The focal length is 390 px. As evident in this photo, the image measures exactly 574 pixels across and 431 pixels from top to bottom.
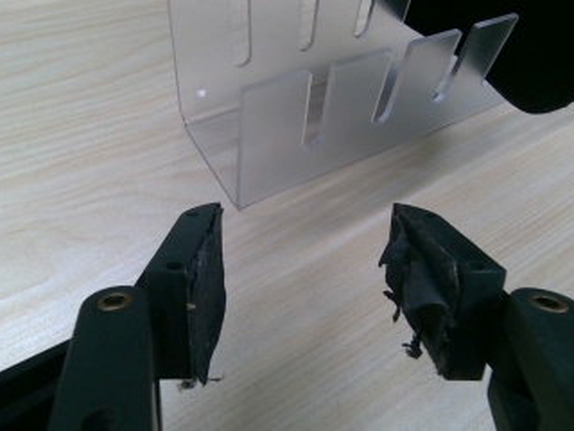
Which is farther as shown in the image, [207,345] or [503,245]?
[503,245]

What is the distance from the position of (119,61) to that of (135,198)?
0.113 metres

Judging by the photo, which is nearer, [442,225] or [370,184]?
[442,225]

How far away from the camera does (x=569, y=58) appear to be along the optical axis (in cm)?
16.6

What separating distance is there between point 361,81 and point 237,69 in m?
0.074

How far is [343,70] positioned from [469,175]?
11.6 cm

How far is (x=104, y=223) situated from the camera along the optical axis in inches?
6.91

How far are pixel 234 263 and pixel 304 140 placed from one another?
6.2 centimetres

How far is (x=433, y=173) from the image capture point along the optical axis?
0.719ft

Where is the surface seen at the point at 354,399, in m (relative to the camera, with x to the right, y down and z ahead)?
(0.025, 0.068, 0.145)

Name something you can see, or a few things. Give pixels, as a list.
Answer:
- clear slotted rack (325,99)

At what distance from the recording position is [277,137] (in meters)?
0.155

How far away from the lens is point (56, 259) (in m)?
0.162

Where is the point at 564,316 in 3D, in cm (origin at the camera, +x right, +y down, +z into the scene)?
(4.5, 1.6, 6.4)

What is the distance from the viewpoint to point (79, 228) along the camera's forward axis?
17.2 centimetres

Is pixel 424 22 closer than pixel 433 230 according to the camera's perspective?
No

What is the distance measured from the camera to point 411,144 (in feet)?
0.753

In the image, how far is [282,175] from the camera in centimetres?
18.1
